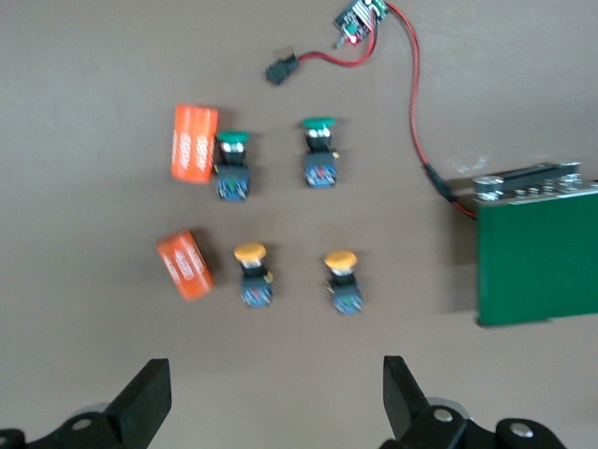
Question: If you read the image row by row starting at the bottom edge, which of the orange cylinder @ (196, 122) or the yellow-capped button @ (343, 259) comes up first?
Options: the yellow-capped button | the orange cylinder
Answer: the yellow-capped button

Question: If someone behind the camera can't find the orange cylinder @ (196, 122), should I say check to the left or right of the yellow-capped button @ (343, 259)?
Options: left | right
Answer: left

